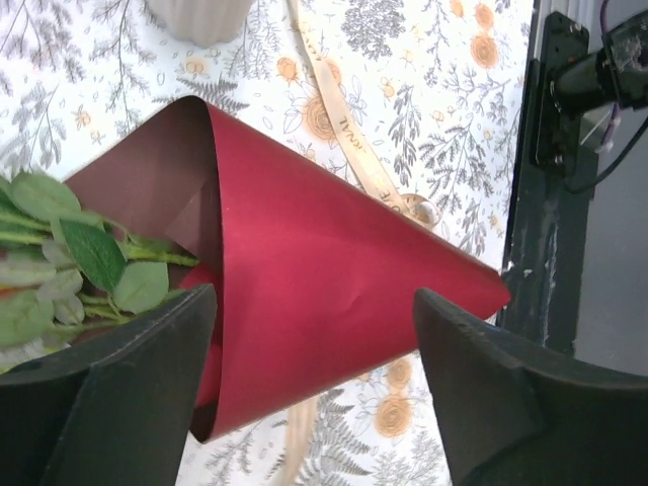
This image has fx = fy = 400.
The approach-axis offset between the TCP and the cream ribbon at (366, 164) is 22.1 centimetres.
Relative to the gripper, the cream ribbon at (366, 164) is on the right.
